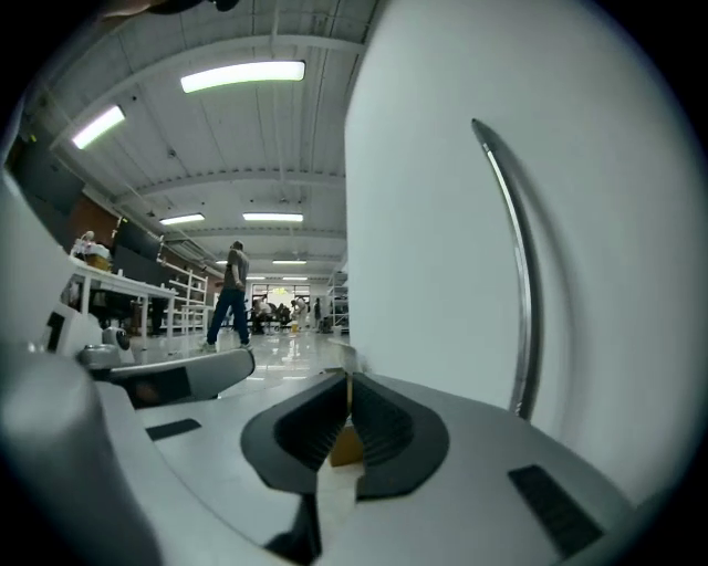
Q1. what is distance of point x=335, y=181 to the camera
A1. 272.9cm or so.

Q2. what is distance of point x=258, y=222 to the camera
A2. 396.6cm or so.

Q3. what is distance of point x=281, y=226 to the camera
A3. 427.2cm or so.

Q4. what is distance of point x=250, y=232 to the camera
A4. 414.3cm or so.

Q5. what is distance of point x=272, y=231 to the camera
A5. 431.5cm or so.

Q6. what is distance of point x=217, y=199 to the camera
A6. 281.6cm or so.

